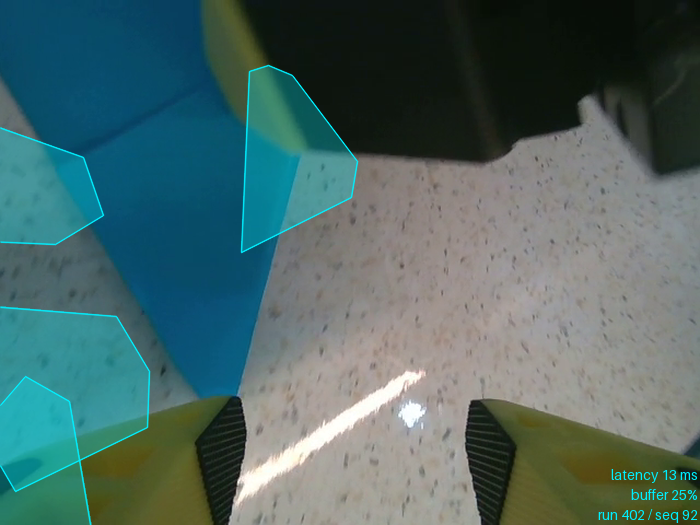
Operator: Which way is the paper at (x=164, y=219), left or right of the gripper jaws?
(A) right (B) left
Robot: B
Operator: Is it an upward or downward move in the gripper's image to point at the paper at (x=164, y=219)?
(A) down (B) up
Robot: B
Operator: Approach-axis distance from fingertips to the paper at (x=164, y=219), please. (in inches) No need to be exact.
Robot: 2 inches
